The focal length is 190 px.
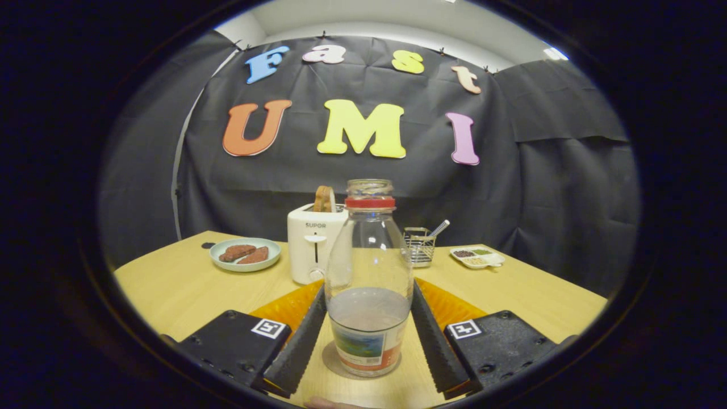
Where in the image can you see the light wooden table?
[170,290]

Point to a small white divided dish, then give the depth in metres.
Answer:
(478, 256), 0.480 metres

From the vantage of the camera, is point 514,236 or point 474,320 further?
point 514,236

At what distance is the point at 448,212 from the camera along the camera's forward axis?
71.8cm

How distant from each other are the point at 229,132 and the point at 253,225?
1.616ft

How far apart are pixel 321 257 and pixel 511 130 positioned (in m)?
1.20

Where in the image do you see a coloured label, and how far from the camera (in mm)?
[360,345], 98 mm

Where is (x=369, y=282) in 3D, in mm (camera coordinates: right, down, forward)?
(0, 47, 100)

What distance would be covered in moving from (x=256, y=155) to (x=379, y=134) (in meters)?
0.49

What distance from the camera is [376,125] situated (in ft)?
2.18

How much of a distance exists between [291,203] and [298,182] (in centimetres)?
9.3

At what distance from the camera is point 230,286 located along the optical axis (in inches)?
10.32

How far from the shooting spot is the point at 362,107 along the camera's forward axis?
65.8 centimetres

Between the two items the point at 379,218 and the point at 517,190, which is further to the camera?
the point at 517,190

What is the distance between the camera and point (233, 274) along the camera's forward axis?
0.31 meters

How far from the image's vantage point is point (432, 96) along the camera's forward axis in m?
0.70

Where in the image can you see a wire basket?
(419, 245)

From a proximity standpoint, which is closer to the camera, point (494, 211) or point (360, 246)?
point (360, 246)

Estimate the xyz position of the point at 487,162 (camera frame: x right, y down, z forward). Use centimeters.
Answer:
(57.0, -26.9, 73.5)

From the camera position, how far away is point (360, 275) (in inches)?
3.97

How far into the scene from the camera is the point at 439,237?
722 mm
